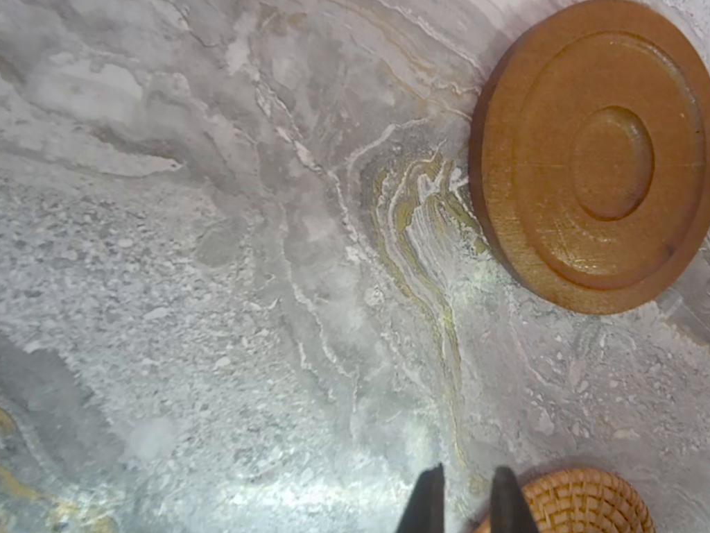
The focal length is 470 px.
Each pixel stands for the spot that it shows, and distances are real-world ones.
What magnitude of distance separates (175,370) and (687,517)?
0.23 m

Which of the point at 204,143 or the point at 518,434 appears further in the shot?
the point at 518,434

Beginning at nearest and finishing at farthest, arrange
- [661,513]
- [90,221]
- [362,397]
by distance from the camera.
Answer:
1. [90,221]
2. [362,397]
3. [661,513]

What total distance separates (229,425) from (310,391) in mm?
25

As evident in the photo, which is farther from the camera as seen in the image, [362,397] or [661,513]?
[661,513]

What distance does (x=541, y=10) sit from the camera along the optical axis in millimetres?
152

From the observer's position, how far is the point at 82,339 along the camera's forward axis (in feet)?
0.50

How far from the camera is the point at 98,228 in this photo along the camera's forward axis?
0.15 metres

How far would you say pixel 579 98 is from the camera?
15.1cm

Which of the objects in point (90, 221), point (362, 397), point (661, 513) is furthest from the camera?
point (661, 513)

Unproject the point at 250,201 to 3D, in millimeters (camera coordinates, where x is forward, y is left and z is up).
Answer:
(151, 29, 19)

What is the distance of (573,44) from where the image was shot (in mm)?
146

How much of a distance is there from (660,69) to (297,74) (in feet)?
0.44

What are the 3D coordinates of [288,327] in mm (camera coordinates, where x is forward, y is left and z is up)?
(159, 19, -17)

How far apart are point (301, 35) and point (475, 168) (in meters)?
0.07

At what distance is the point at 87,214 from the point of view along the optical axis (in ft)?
0.48

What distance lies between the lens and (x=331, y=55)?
14.6 centimetres

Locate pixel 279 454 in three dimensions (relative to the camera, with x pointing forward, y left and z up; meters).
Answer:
(0.166, 0.021, -0.056)

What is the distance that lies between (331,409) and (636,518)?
0.469 ft

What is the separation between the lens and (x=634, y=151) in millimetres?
159

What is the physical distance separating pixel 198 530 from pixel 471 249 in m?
0.12

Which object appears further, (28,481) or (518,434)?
(518,434)

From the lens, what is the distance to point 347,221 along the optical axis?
15.6 cm
